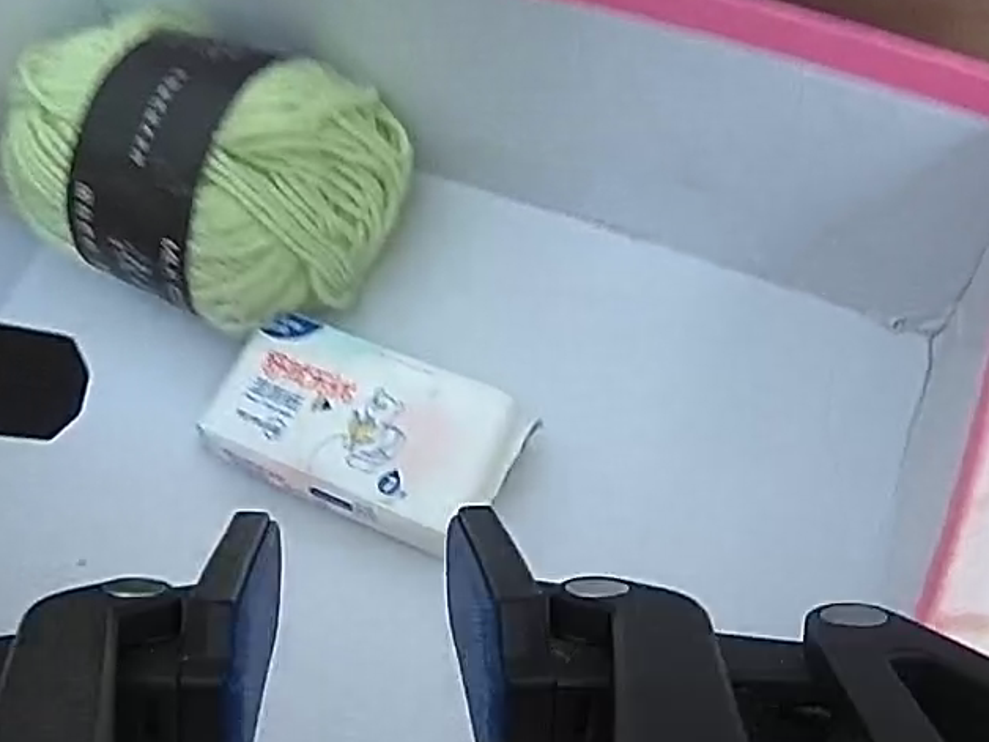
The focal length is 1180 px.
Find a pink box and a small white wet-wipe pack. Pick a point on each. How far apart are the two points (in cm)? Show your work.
Pink box: at (731, 233), depth ≈ 31.3 cm
Small white wet-wipe pack: at (389, 440), depth ≈ 29.9 cm
Difference across the image ≈ 10.9 cm
Depth difference = 31.3 − 29.9 = 1.4 cm
Total distance = √(difference across the image² + depth difference²) = √(10.9² + 1.4²) = 11.0 cm
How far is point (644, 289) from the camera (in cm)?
32.9
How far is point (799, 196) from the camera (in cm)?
28.2
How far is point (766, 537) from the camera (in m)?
0.28
